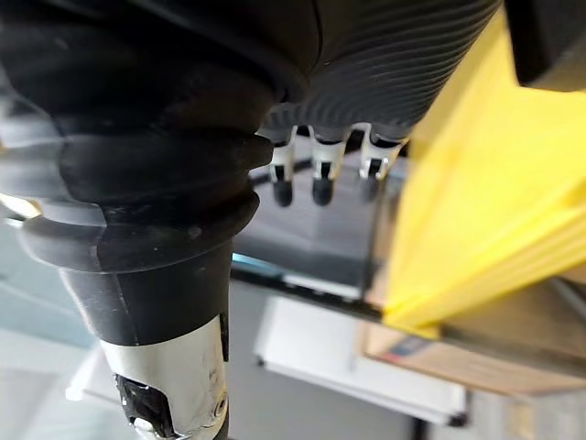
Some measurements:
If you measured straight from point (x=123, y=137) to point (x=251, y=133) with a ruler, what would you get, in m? Around 0.025 m.
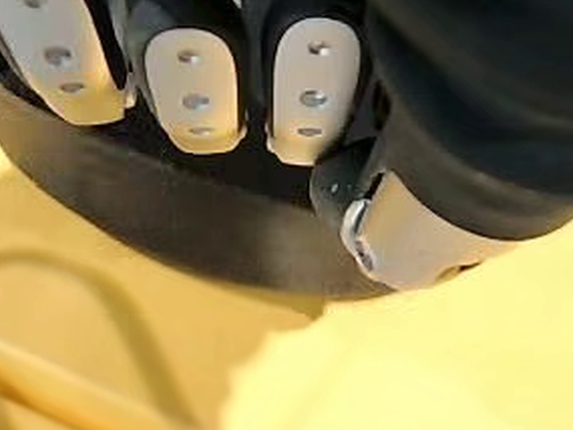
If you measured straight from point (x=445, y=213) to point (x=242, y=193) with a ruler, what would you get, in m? Around 0.058 m.
